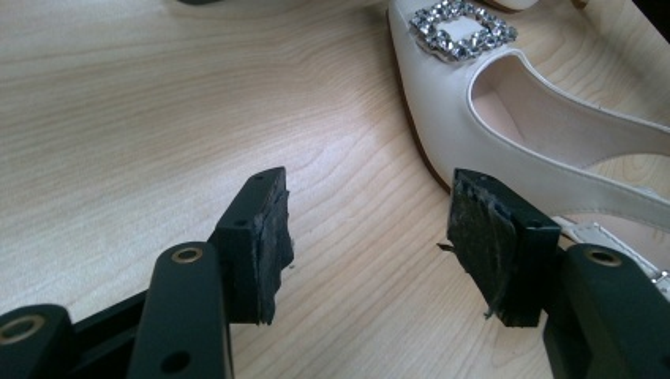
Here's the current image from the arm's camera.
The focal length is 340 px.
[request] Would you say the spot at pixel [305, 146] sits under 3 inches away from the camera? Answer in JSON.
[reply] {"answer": false}
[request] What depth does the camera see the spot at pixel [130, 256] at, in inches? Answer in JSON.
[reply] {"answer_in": 4.8}
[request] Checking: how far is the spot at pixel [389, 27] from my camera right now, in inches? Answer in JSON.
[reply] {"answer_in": 8.7}
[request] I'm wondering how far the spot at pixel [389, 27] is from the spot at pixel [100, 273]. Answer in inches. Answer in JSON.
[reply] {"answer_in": 8.1}
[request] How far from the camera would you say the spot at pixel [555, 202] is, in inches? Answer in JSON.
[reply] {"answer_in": 5.8}
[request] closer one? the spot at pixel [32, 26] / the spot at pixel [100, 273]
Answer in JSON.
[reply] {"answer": "spot at pixel [100, 273]"}
